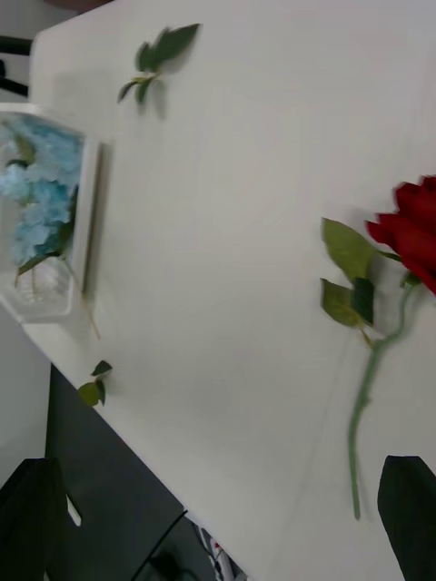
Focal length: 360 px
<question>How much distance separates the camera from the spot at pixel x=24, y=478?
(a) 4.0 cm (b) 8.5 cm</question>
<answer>b</answer>
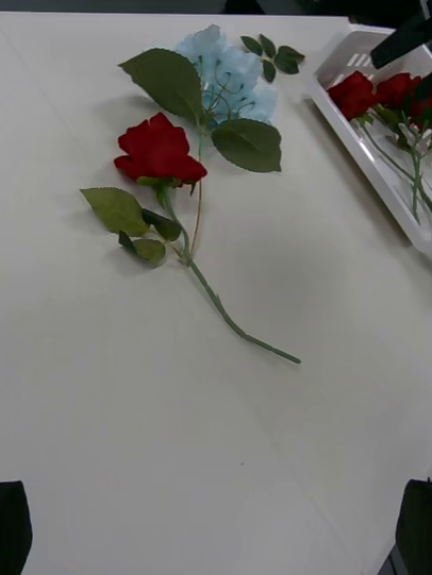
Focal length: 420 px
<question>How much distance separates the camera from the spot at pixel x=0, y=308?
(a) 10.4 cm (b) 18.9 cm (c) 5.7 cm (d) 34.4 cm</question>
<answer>d</answer>
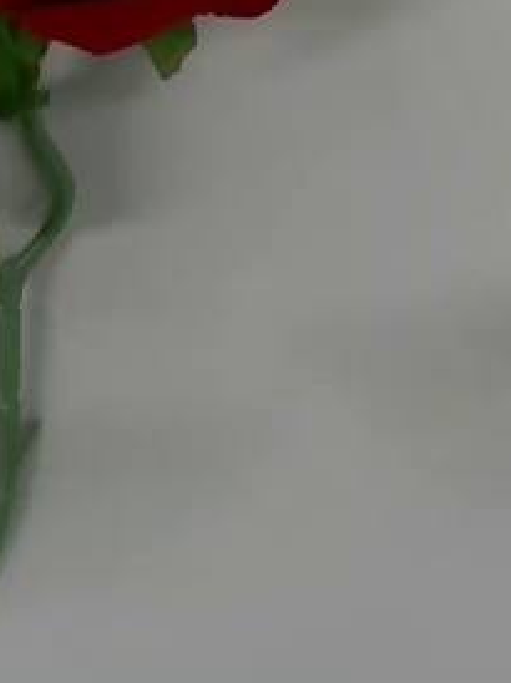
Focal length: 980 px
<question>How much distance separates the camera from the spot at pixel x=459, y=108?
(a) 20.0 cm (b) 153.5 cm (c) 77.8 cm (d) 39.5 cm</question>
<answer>a</answer>
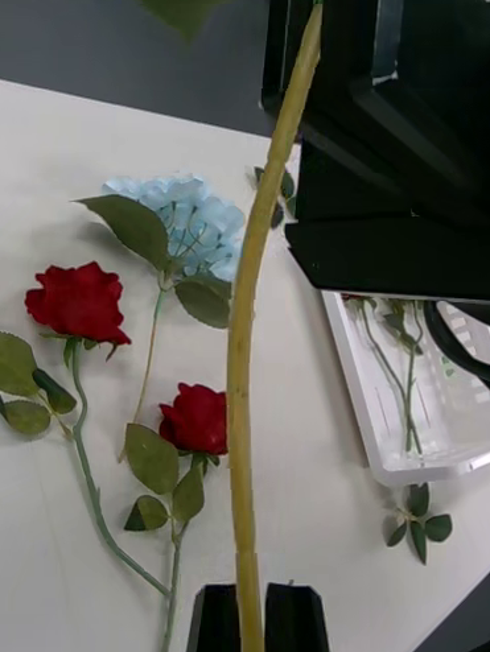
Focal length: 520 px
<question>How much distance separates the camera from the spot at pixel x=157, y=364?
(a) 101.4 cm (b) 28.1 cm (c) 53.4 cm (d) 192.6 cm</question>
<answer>c</answer>
